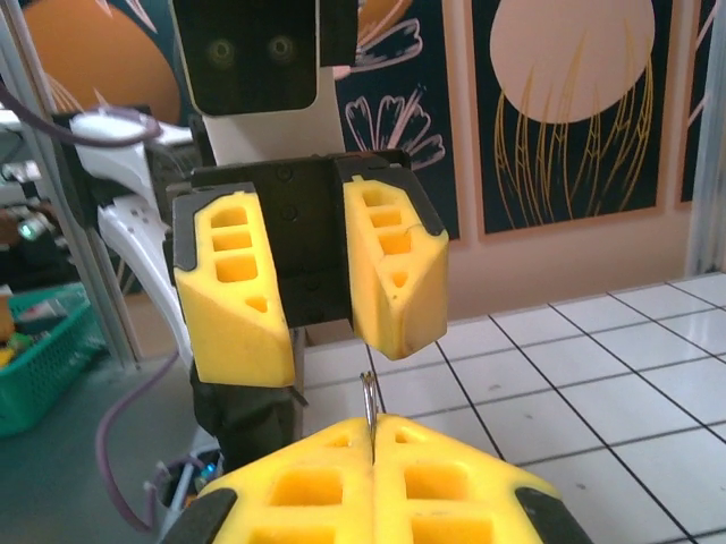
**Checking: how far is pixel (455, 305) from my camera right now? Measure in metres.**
0.783

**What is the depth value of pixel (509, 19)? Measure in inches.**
25.6

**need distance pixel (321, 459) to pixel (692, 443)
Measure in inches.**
19.0

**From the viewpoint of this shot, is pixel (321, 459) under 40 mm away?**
no

